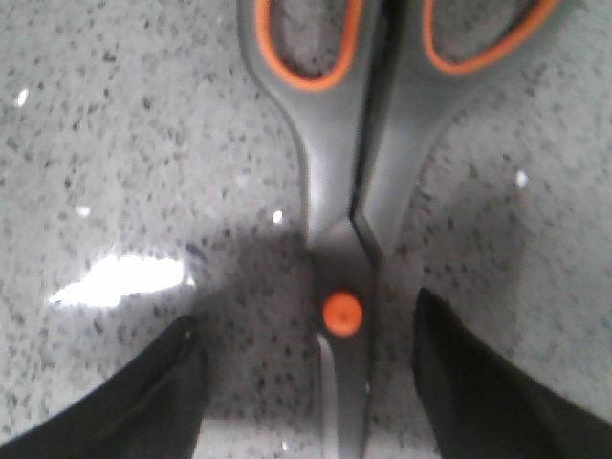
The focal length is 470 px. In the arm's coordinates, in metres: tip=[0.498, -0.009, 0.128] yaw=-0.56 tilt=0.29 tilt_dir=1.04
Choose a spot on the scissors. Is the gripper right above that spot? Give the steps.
Scissors: at (366, 120)
Where the gripper would land: (314, 339)
Gap right in the image ~ 0.013 m
Gap up in the image ~ 0.056 m
Image right, in the arm's axes = (cos(yaw), sin(yaw)) = (cos(-0.56), sin(-0.56)) = (0.847, -0.531)
Image up, in the arm's axes = (-sin(yaw), cos(yaw)) = (0.531, 0.847)
Move = gap right * image right + gap up * image up = 0.013 * (0.847, -0.531) + 0.056 * (0.531, 0.847) = (0.041, 0.041) m
New position = tip + move = (0.498, -0.009) + (0.041, 0.041) = (0.539, 0.032) m
Length of the move = sqrt(0.041**2 + 0.041**2) = 0.058 m
Lined up (within 0.02 m)? 0.058 >= 0.02, so no
